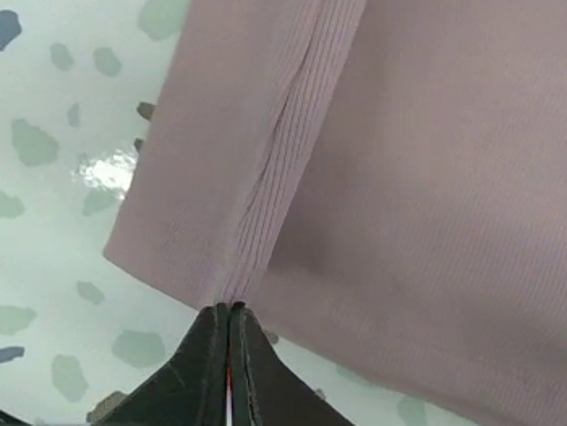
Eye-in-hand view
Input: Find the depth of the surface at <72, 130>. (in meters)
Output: 0.216m.
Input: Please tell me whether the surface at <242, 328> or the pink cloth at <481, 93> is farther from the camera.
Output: The pink cloth at <481, 93>.
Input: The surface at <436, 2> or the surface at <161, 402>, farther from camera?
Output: The surface at <436, 2>.
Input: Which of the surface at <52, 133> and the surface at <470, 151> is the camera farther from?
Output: The surface at <52, 133>.
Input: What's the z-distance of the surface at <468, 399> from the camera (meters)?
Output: 0.202m.
